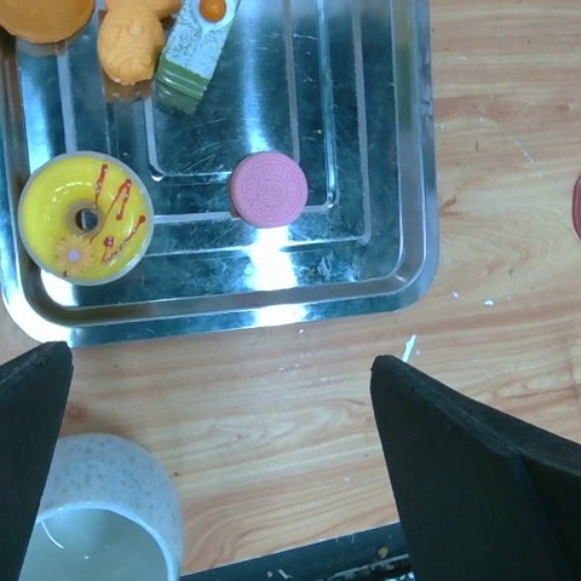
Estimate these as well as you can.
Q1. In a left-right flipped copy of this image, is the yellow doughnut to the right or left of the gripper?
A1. right

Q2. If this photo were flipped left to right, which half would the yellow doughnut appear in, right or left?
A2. right

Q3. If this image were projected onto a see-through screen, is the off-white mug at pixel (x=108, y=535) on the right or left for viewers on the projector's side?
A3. left

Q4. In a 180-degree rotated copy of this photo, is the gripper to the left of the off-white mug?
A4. yes

